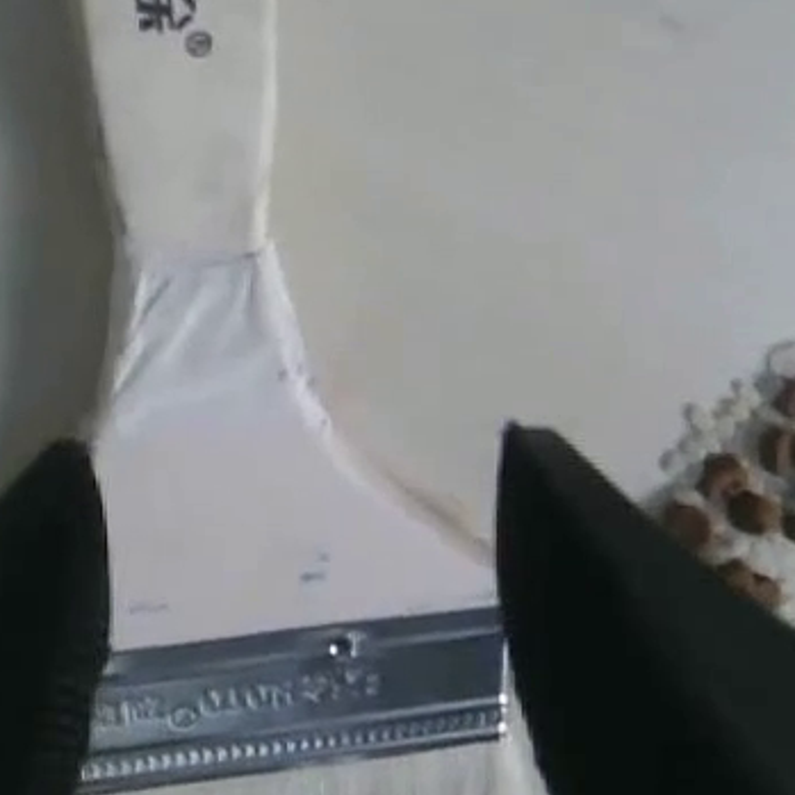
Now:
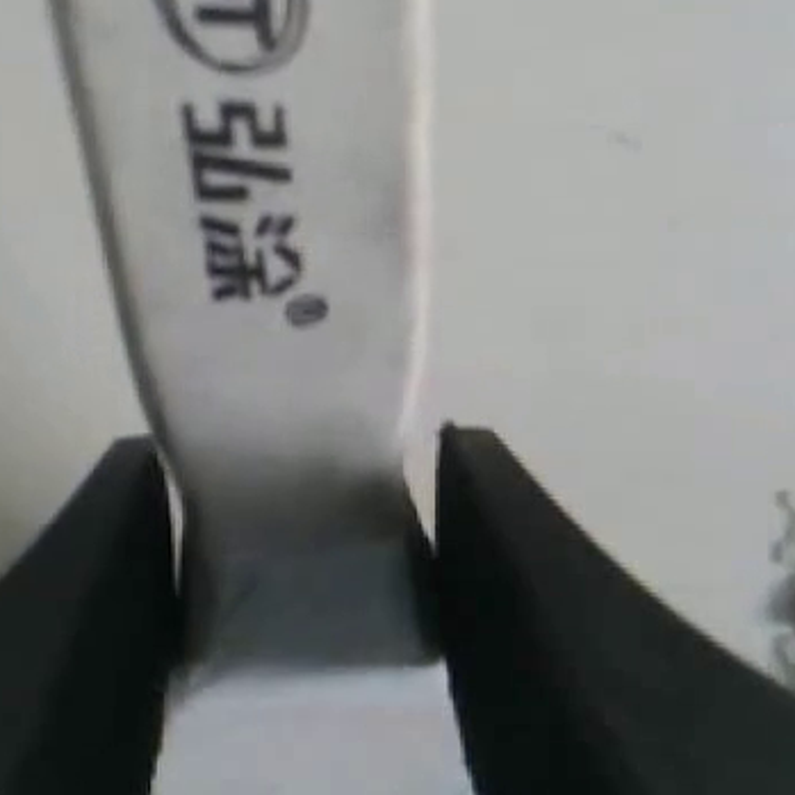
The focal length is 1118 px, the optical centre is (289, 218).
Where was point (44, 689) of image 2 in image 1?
on the gripper
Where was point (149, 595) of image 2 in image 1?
on the gripper
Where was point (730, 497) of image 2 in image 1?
[644, 399]
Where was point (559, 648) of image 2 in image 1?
on the gripper
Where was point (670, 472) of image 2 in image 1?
[600, 361]
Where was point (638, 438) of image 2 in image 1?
[583, 321]
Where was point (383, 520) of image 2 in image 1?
on the gripper
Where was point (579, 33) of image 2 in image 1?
out of view
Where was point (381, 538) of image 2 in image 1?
on the gripper
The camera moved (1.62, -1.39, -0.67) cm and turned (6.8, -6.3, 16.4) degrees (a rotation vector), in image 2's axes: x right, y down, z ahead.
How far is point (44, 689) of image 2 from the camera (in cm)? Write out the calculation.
In image 1: it moves with the camera, so can't triangulate
Depth by eye ~ 7.0 cm
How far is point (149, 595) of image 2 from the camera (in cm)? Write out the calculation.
In image 1: it moves with the camera, so can't triangulate
Depth by eye ~ 9.5 cm
